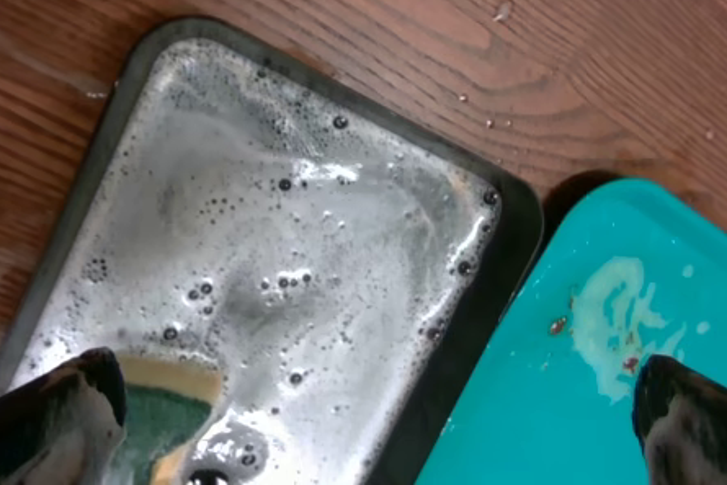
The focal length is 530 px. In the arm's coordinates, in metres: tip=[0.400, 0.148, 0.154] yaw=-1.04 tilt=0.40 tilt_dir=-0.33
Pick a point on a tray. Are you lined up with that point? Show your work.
Tray: at (291, 249)
Spot straight below the gripper: (274, 202)
Offset right in the image ≈ 0.007 m
Offset up in the image ≈ -0.023 m
Image right, in the arm's axes = (cos(yaw), sin(yaw)) = (cos(-1.04), sin(-1.04)) = (0.506, -0.862)
Image up, in the arm's axes = (-sin(yaw), cos(yaw)) = (0.862, 0.506)
Move = offset right × image right + offset up × image up = 0.007 × (0.506, -0.862) + (-0.023) × (0.862, 0.506) = (-0.016, -0.018) m
Target = tip + move = (0.400, 0.148) + (-0.016, -0.018) = (0.384, 0.130) m
Length of the move = √((-0.016)² + (-0.018)²) = 0.024 m
Lined up (within 0.02 m)? 0.024 ≥ 0.02, so no
